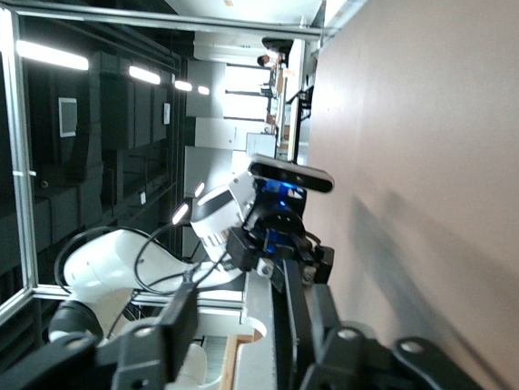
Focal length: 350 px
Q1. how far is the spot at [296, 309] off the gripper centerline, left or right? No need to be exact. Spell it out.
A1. right: two centimetres

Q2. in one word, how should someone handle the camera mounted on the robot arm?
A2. gently

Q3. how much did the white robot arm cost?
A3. i can't tell its price from a photo.

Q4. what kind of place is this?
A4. an indoor lab or office space

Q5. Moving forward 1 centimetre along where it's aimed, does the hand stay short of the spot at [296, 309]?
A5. yes

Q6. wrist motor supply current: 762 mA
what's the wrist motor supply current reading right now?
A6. 762 mA

